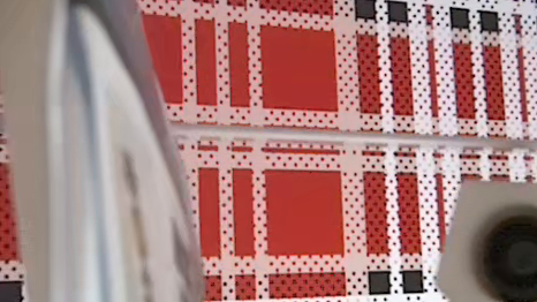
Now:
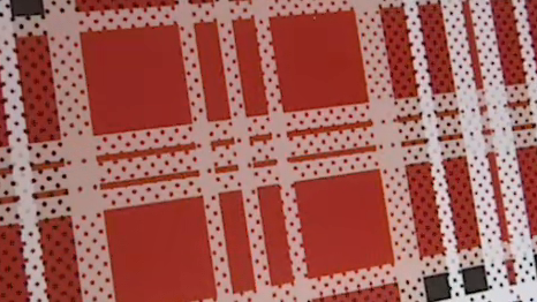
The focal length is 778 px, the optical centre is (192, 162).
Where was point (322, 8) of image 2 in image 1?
[306, 25]
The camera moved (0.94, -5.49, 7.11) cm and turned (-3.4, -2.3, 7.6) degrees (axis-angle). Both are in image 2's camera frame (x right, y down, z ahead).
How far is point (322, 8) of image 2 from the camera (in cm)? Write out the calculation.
In image 1: (306, 25)
Lens distortion: small, but non-square pixels can throw off triangulation
Depth by eye ≈ 57.7 cm
